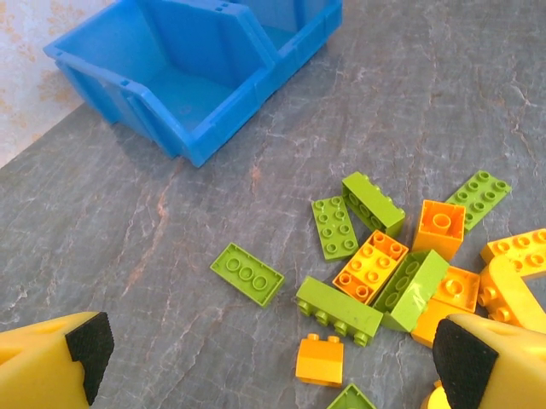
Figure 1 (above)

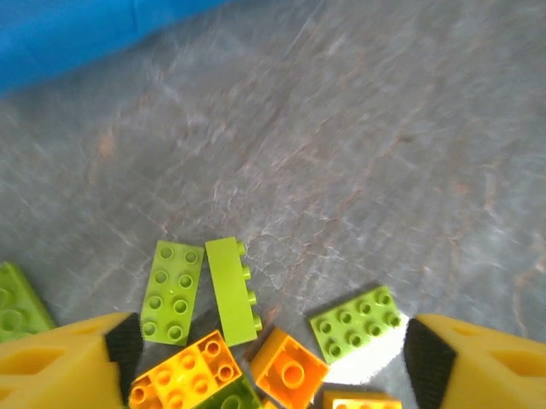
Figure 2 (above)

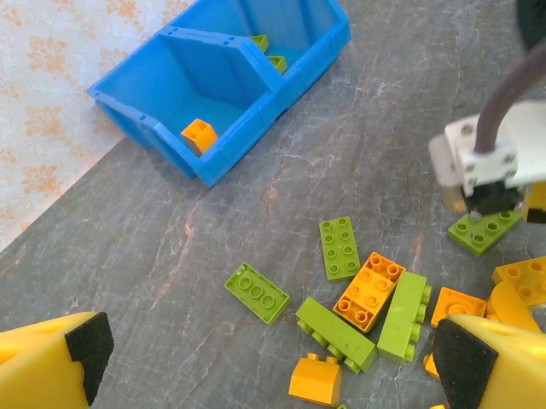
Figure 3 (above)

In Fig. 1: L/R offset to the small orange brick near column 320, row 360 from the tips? 3.3 cm to the right
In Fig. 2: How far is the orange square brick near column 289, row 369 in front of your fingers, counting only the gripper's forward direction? roughly 6.6 cm
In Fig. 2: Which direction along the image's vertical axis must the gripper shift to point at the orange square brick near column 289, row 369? down
